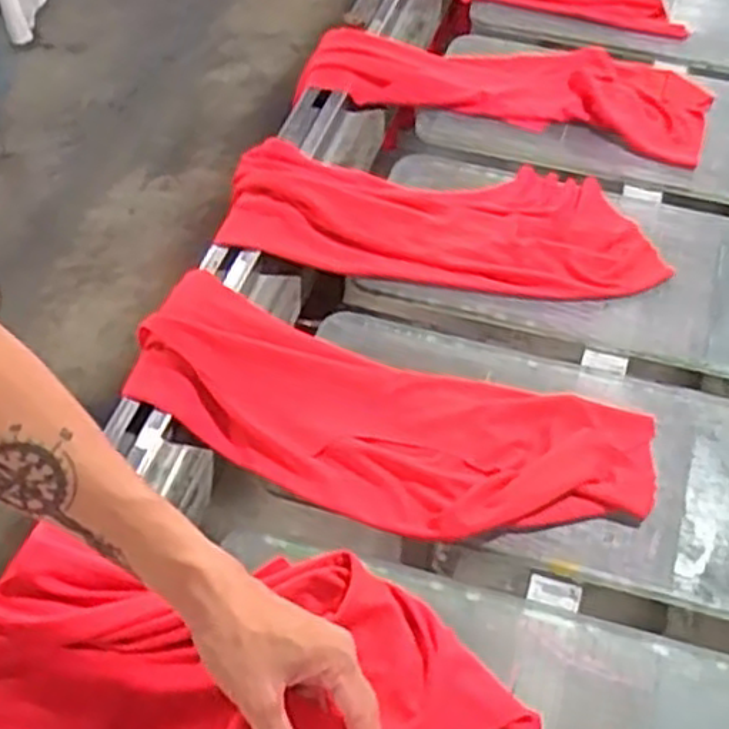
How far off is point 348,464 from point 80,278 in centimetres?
138.9

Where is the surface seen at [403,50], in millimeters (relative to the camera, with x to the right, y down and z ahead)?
(45, -358, 1062)

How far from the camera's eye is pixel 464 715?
1.951 feet

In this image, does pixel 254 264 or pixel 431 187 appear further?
pixel 431 187

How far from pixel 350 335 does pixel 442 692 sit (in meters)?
0.340

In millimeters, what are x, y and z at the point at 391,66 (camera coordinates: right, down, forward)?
(31, -333, 1039)

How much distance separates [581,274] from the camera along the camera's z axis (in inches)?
34.07

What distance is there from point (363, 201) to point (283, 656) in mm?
494

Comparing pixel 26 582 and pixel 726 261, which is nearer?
pixel 26 582

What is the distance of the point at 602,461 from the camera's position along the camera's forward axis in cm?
72.6

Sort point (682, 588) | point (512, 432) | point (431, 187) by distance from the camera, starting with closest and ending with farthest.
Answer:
1. point (682, 588)
2. point (512, 432)
3. point (431, 187)

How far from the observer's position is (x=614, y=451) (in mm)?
732

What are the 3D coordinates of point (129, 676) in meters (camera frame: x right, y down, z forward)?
(-0.162, 0.215, 0.614)

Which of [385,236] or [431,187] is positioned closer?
[385,236]

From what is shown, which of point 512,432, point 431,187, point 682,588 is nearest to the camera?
point 682,588

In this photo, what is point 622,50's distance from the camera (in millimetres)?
1167

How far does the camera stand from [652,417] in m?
0.766

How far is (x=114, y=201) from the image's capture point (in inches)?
85.45

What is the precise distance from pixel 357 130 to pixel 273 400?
42.1 centimetres

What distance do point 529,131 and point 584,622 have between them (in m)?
0.582

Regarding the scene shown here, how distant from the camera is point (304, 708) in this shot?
0.570 metres

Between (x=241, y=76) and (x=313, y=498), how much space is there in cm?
196.1

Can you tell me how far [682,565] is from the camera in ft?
2.229
